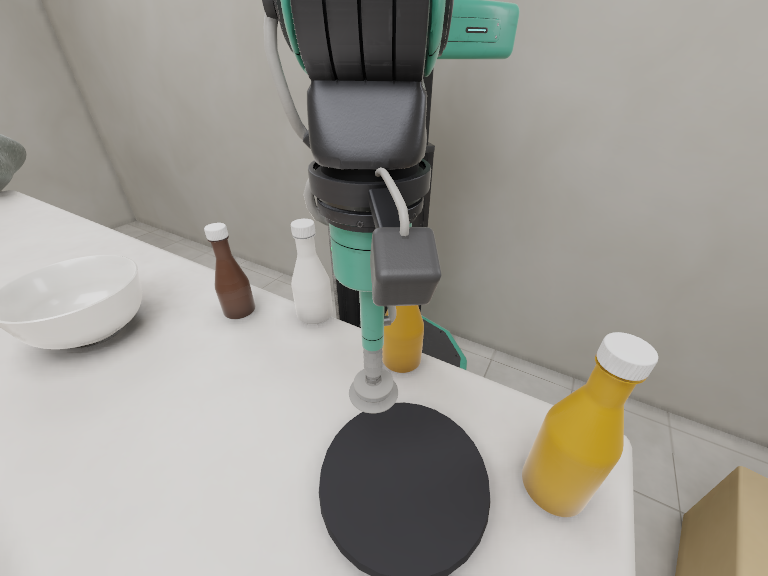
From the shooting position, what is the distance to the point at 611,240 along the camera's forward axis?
1.08 m

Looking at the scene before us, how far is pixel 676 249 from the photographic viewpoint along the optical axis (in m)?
1.01

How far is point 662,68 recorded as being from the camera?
0.84m

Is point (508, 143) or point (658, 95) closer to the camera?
point (658, 95)

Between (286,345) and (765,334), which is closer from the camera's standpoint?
(286,345)

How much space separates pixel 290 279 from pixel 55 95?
1.88 meters

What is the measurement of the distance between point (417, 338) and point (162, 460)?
0.32m

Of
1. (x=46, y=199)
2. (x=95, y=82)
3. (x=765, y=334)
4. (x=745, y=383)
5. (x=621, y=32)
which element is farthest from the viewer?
(x=46, y=199)

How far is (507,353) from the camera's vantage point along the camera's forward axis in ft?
4.95

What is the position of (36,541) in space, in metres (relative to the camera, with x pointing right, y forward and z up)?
(-0.321, 0.314, -0.234)

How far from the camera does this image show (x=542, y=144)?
1.05 meters

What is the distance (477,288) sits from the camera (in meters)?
1.42

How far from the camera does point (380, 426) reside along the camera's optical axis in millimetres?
387

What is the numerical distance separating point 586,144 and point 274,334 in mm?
1017

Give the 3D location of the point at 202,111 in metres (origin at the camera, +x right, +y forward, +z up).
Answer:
(-0.924, 1.729, 0.898)

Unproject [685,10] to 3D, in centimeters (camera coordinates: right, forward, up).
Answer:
(69.1, 77.8, 63.6)

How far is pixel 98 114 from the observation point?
2231 mm

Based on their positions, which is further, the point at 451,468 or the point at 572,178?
the point at 572,178

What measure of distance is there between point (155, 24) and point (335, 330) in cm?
195.3

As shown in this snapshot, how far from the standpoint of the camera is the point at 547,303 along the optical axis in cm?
129.7

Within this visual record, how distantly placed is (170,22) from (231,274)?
1727 millimetres

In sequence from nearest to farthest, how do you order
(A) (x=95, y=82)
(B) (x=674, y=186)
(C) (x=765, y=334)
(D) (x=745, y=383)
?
(B) (x=674, y=186)
(C) (x=765, y=334)
(D) (x=745, y=383)
(A) (x=95, y=82)

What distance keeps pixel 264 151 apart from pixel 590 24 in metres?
1.35
